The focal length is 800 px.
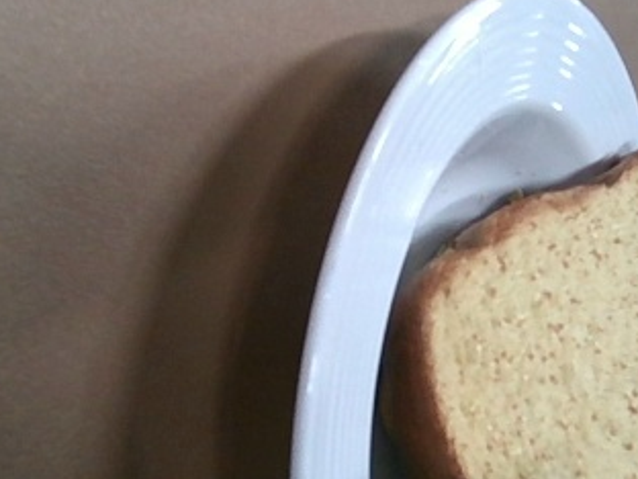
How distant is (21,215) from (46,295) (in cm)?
1.4

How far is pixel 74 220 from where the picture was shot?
14.2 centimetres

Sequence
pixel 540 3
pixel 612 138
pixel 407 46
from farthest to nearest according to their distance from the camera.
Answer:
1. pixel 612 138
2. pixel 407 46
3. pixel 540 3

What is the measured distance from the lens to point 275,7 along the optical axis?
178mm

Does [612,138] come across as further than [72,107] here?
Yes

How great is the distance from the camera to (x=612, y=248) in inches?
8.38

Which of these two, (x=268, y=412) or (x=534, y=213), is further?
(x=534, y=213)

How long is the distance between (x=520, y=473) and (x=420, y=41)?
0.397 feet

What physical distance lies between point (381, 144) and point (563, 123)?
0.10 meters

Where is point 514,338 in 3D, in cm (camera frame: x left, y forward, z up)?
(-4.6, 18.3, -2.4)

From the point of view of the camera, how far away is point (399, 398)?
0.17 meters

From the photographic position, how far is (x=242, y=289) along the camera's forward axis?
0.569 ft

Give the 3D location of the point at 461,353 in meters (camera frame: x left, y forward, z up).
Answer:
(-0.032, 0.174, -0.025)

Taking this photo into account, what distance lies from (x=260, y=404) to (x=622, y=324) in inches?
3.85

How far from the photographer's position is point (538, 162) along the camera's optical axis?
240 mm

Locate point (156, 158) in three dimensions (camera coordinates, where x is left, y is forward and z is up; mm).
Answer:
(30, 155, 15)

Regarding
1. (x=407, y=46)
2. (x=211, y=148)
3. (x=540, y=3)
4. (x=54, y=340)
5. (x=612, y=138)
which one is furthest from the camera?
(x=612, y=138)

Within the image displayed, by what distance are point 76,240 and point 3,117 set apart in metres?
0.02

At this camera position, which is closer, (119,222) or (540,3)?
(119,222)

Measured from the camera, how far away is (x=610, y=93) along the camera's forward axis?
9.56 inches

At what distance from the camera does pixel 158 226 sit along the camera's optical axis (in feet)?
0.51

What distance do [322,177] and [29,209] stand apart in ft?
0.25

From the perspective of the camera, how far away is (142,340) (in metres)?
0.15
